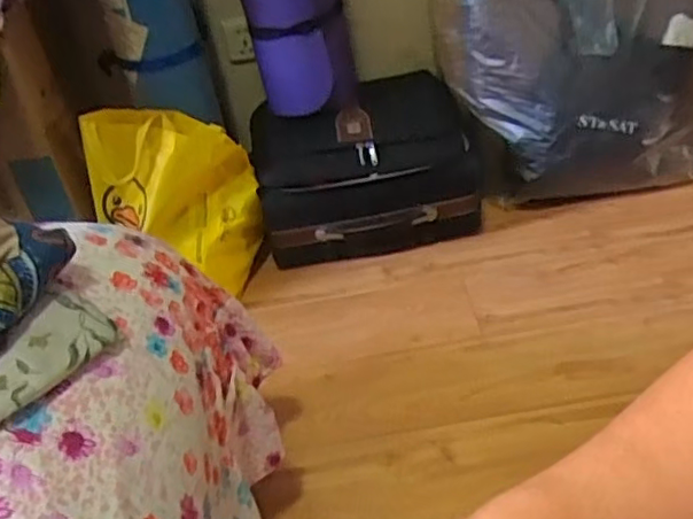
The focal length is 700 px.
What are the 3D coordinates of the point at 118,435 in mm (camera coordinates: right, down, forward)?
(-187, 144, 573)

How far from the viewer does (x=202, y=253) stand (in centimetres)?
130.7

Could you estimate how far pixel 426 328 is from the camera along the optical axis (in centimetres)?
125.9

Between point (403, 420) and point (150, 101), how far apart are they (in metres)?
0.79

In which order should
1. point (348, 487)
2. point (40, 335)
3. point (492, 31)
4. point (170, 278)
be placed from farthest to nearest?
point (492, 31) → point (348, 487) → point (170, 278) → point (40, 335)

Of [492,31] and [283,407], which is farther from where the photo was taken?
[492,31]

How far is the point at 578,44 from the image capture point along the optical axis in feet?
4.48

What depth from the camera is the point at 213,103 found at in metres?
1.43

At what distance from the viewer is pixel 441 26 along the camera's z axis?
1.48 meters

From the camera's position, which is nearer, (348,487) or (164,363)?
(164,363)

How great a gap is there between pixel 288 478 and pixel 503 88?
88.7 centimetres

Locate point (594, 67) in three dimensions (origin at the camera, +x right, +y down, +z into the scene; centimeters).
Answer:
(49.0, -37.9, 137.9)

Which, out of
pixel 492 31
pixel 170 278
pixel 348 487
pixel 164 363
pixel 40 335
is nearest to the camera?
pixel 40 335

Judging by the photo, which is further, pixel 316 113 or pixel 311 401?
pixel 316 113

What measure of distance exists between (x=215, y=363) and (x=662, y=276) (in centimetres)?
88.7

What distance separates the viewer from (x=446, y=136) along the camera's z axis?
4.595 ft

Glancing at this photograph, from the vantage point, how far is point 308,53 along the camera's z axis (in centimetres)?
133.3

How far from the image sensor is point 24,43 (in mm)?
1198

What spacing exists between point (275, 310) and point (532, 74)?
0.69 meters

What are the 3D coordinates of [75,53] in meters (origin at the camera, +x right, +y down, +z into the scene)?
(-0.521, -0.396, 1.344)

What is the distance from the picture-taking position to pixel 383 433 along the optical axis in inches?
42.83

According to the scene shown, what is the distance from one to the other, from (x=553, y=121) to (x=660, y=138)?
0.733 ft

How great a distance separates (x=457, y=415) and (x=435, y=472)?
0.11 m
